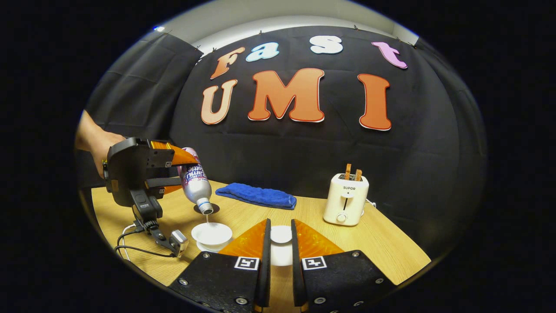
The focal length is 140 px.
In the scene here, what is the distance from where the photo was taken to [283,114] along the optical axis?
583 mm

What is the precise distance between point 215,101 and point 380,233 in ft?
3.489

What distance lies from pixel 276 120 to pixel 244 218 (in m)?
0.474

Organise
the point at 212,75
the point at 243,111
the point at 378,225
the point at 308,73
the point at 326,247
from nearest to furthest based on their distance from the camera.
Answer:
the point at 326,247, the point at 378,225, the point at 308,73, the point at 243,111, the point at 212,75

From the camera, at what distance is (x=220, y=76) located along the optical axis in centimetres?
72.9

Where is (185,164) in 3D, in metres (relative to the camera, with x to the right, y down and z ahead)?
(-0.194, 0.012, 0.237)

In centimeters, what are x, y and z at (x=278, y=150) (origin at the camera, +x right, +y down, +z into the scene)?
(-0.4, -4.7, 61.7)

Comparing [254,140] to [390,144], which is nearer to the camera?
[390,144]

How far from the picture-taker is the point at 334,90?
47.9 centimetres

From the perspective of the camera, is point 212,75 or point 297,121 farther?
point 212,75

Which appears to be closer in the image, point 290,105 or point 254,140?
point 290,105

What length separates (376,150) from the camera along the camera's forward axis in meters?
0.452

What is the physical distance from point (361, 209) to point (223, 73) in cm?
112.3

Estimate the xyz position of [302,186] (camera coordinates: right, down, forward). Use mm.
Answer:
(106, 134, 605)

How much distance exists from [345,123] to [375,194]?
36.9cm

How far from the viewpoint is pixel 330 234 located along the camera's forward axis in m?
0.303

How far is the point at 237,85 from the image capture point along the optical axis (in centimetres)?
67.3

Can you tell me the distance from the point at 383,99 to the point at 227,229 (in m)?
0.704

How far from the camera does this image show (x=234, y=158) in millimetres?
702

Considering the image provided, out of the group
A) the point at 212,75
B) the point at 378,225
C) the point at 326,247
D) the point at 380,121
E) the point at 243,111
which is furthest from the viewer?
the point at 212,75

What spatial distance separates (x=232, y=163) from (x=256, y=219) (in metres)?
0.414

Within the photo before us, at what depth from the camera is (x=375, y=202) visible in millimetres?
478

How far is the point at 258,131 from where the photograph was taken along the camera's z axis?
2.109 ft
